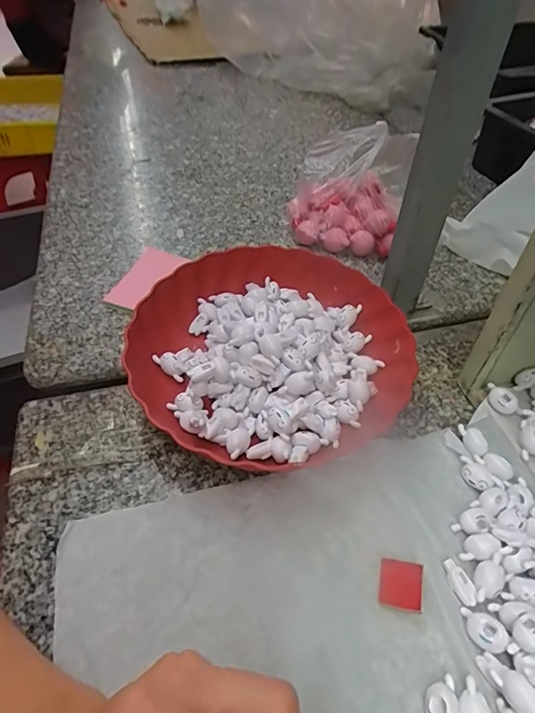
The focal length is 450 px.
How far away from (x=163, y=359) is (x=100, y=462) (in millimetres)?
101

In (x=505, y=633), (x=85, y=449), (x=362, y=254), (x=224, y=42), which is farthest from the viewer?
(x=224, y=42)

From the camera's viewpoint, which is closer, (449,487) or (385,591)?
(385,591)

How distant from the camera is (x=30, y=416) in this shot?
394 mm

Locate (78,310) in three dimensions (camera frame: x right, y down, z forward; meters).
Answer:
(-0.199, -0.048, 0.477)

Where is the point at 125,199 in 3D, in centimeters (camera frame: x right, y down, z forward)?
(-19.9, -22.0, 63.2)

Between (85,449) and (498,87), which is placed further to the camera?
(498,87)

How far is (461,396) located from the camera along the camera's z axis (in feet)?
1.38

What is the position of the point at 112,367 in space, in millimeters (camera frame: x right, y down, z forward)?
(-147, 11, 426)

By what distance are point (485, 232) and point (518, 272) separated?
23.5cm

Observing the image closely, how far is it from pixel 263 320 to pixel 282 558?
20.0 centimetres

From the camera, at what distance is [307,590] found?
304 mm

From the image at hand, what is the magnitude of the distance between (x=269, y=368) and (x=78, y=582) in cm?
20.8

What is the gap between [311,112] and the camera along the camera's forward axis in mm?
855

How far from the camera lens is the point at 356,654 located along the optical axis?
281 mm

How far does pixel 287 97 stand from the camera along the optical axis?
90.3 centimetres

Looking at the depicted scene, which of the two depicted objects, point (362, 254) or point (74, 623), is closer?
point (74, 623)

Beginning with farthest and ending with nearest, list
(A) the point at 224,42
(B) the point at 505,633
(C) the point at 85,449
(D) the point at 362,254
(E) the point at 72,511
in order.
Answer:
(A) the point at 224,42 > (D) the point at 362,254 > (C) the point at 85,449 > (E) the point at 72,511 > (B) the point at 505,633

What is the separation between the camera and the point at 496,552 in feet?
1.01

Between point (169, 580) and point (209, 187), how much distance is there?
0.54m

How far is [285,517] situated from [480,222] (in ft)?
1.37

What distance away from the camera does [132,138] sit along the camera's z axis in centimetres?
75.3

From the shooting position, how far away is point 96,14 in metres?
1.60
